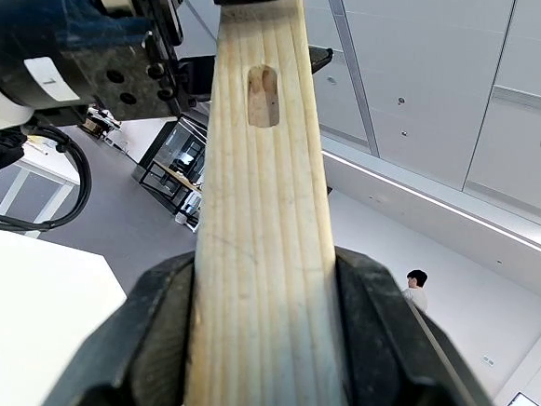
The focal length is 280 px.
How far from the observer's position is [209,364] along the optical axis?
0.070m

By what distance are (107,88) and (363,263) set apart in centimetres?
12.3

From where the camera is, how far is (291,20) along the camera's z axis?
124 millimetres

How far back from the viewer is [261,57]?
0.382ft

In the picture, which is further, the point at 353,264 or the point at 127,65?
the point at 127,65

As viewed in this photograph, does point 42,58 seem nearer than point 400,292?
No

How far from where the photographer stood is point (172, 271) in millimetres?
72

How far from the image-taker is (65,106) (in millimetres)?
145

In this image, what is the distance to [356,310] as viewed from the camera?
68mm

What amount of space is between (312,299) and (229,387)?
0.030 metres

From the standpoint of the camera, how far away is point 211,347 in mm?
72

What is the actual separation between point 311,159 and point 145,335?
71 mm

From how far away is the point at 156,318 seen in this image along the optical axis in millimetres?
59

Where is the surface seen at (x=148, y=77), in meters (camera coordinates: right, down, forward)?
(-0.051, -0.052, 0.123)

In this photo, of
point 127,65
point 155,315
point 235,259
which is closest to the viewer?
point 155,315

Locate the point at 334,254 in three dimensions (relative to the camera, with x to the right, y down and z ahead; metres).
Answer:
(0.019, 0.016, 0.083)

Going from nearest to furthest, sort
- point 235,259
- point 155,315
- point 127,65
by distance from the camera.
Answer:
1. point 155,315
2. point 235,259
3. point 127,65

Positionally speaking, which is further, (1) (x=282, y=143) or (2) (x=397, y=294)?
(1) (x=282, y=143)

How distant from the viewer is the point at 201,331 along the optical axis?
7.4 centimetres

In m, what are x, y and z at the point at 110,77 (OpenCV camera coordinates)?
(-0.065, -0.050, 0.120)

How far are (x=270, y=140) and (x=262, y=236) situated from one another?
36 mm

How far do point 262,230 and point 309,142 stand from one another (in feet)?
0.122
